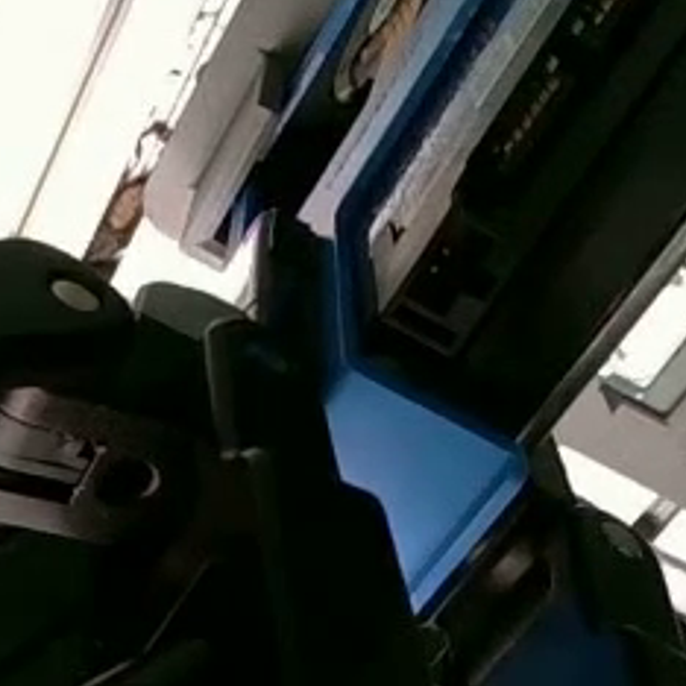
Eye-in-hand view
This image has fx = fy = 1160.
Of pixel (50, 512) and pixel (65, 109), pixel (65, 109) is lower.
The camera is 25.3 centimeters above the table.
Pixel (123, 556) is 16.6 centimeters above the table.
